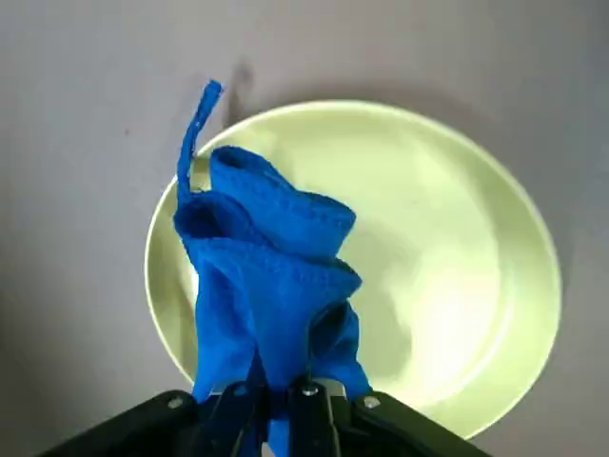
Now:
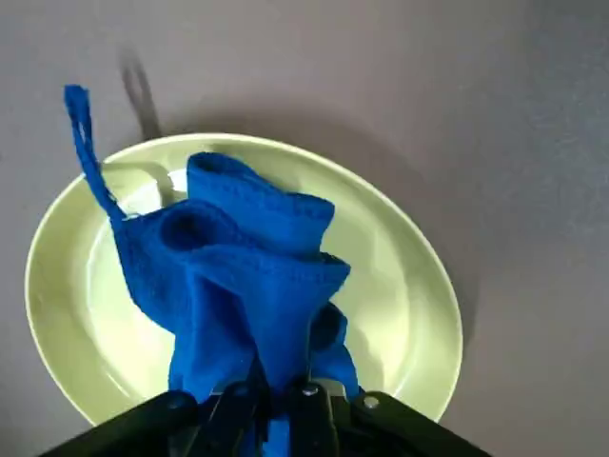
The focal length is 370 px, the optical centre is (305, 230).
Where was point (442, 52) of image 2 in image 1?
[541, 29]
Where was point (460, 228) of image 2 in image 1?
[549, 201]
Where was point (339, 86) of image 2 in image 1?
[438, 64]
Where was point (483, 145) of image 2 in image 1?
[578, 117]
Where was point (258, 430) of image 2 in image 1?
on the gripper
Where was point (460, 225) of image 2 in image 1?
[549, 197]
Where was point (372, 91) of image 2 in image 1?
[469, 69]
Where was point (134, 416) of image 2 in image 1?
on the gripper
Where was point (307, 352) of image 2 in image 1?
on the gripper
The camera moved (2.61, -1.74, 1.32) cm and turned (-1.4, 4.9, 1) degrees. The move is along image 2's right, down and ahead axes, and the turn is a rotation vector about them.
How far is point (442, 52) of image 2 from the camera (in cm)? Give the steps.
Match in image 1: (541, 29)
Lens distortion: small
Without the rotation = (541, 29) rotated by (1.4, -4.9, -1) degrees = (498, 24)
Parallax in x = 498 − 442 = 56 px
Pixels from centre = 498 − 305 = 193 px
Depth = (focal length × move right − pixels from centre × move ahead) ÷ parallax = (370 × 2.61 − 193 × 1.32) ÷ 56 = (965.7 − 254.76) ÷ 56 = 710.94 ÷ 56 = 12.7 cm
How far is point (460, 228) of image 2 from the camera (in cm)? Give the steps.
Match in image 1: (549, 201)
Lens distortion: small
Without the rotation = (549, 201) rotated by (1.4, -4.9, -1) degrees = (506, 190)
Parallax in x = 506 − 460 = 46 px
Pixels from centre = 506 − 305 = 201 px
Depth = (focal length × move right − pixels from centre × move ahead) ÷ parallax = (370 × 2.61 − 201 × 1.32) ÷ 46 = (965.7 − 265.32) ÷ 46 = 700.38 ÷ 46 = 15.2 cm
